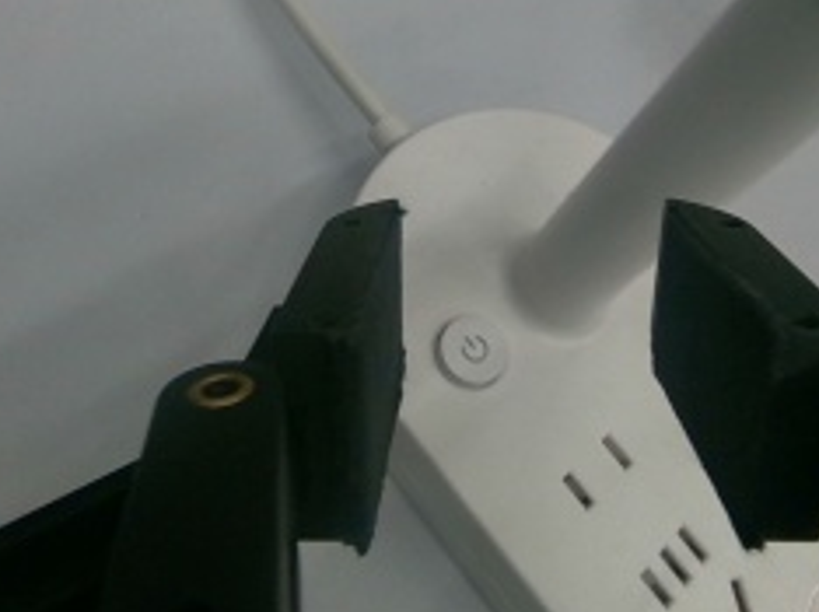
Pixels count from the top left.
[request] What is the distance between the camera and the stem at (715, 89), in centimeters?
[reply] 10.8 cm
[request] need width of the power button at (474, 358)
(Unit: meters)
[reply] 0.015 m
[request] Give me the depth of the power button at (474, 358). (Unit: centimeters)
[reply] 16.2 cm
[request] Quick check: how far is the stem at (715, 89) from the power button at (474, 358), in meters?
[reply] 0.080 m
